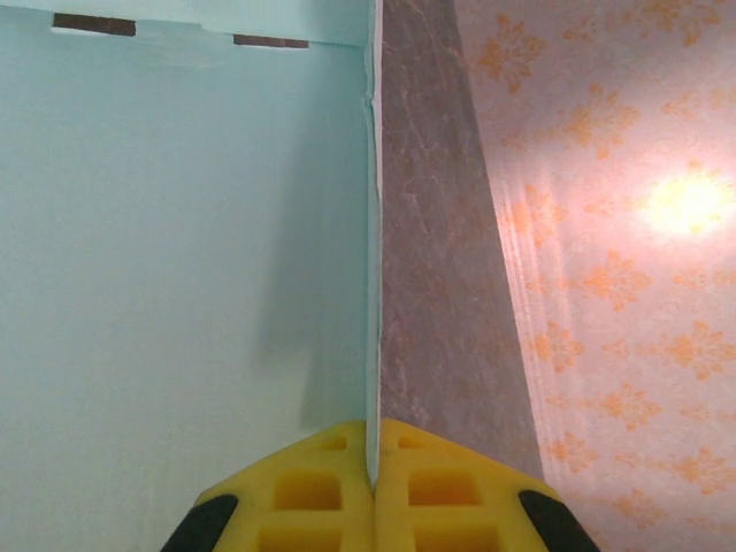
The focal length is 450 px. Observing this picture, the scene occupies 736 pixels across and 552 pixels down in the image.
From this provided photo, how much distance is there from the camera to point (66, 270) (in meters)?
0.118

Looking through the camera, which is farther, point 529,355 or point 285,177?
point 529,355

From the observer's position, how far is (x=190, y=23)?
0.141 metres

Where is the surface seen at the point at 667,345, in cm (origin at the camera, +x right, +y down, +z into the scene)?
(27.3, 6.8, 41.2)

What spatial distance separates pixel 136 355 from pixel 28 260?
0.036 meters

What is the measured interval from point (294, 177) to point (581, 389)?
438 millimetres

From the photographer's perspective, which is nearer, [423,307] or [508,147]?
[423,307]

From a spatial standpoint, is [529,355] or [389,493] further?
[529,355]

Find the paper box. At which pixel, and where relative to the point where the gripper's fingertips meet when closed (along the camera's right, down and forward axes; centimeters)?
(174,231), offset (-5.8, -4.7, 3.7)

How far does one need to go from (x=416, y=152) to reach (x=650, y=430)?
38.3 centimetres

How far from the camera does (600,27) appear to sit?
0.335 meters

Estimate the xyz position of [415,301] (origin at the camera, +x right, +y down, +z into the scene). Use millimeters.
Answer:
(28, 19, 294)

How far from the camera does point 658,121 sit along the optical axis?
343mm

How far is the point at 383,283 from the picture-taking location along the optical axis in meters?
0.264

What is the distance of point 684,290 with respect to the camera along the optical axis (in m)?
0.385

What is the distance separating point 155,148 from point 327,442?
0.332 feet

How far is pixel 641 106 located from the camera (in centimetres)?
34.4

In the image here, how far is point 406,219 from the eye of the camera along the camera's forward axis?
0.952 ft
